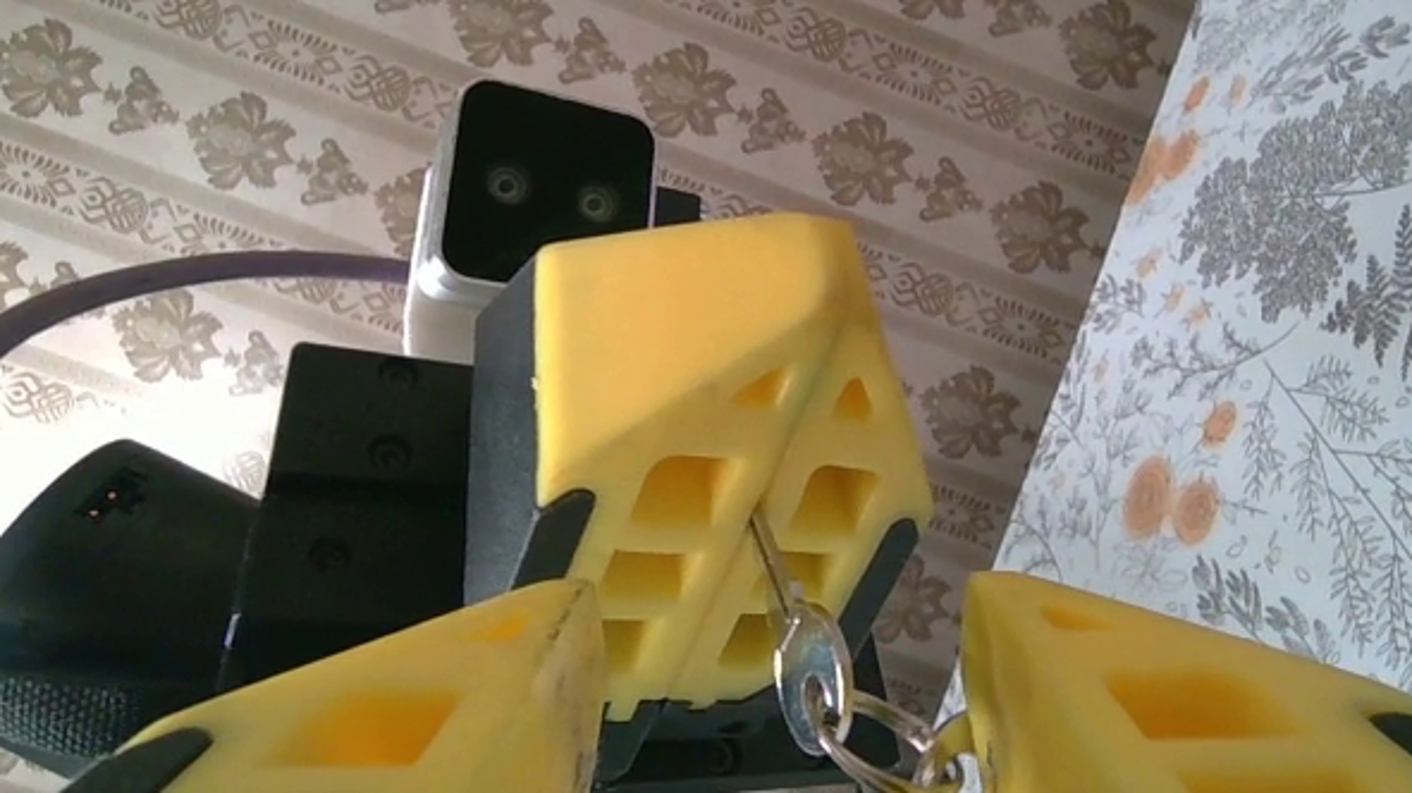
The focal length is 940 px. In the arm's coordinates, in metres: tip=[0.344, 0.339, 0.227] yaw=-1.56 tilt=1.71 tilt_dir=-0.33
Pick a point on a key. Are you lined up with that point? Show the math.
Key: pixel (789, 607)
Where the gripper would land if lowered vertically: (783, 617)
Offset right in the image: about -0.004 m
Offset up in the image: about 0.014 m
Image right, in the arm's axes = (cos(yaw), sin(yaw)) = (cos(-1.56), sin(-1.56)) = (0.011, -1.000)
Image up, in the arm's axes = (-sin(yaw), cos(yaw)) = (1.000, 0.011)
Move = offset right * image right + offset up * image up = -0.004 * (0.011, -1.000) + 0.014 * (1.000, 0.011) = (0.014, 0.004) m
Target = tip + move = (0.344, 0.339) + (0.014, 0.004) = (0.358, 0.343) m
Length of the move = sqrt(0.014^2 + 0.004^2) = 0.015 m
Lined up (within 0.02 m)? 0.015 < 0.02, so yes
